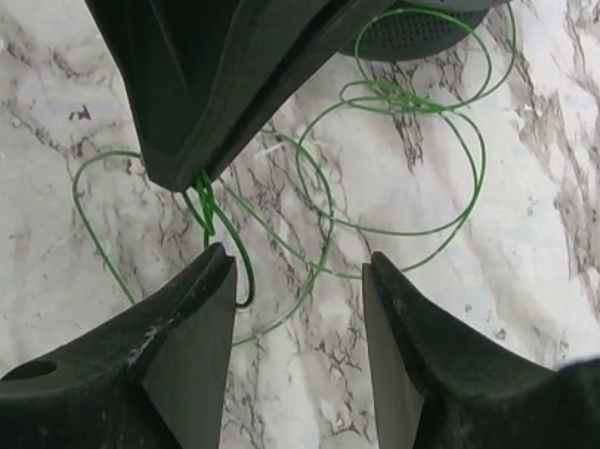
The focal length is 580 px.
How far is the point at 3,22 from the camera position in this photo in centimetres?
25.7

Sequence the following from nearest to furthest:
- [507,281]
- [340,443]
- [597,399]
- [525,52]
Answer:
[597,399] → [340,443] → [507,281] → [525,52]

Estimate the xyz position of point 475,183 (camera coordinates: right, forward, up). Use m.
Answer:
(0.101, 0.329, 0.023)

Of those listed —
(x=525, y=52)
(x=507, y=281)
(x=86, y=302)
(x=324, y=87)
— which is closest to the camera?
(x=86, y=302)

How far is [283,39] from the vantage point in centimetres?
9.7

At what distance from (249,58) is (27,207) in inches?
7.41

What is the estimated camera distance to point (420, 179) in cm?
31.8

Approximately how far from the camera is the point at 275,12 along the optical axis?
0.086m

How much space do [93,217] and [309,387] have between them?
0.127m

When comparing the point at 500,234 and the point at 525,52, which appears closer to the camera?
the point at 500,234

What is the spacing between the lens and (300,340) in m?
0.283

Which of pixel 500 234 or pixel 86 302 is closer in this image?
pixel 86 302

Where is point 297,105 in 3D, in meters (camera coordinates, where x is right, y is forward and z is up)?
(-0.001, 0.299, 0.062)

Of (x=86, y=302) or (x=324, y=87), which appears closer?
(x=86, y=302)

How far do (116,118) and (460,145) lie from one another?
0.188m

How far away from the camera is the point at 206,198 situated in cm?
14.5

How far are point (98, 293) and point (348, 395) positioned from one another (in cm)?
12.7

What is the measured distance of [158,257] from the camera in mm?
266

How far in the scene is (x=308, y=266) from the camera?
28.9 centimetres

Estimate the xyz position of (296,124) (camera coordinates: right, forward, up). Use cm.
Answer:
(-0.2, 29.7, 5.2)

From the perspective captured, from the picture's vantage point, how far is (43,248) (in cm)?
25.1

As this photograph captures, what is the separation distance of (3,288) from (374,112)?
0.649 feet

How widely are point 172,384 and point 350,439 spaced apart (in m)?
0.214
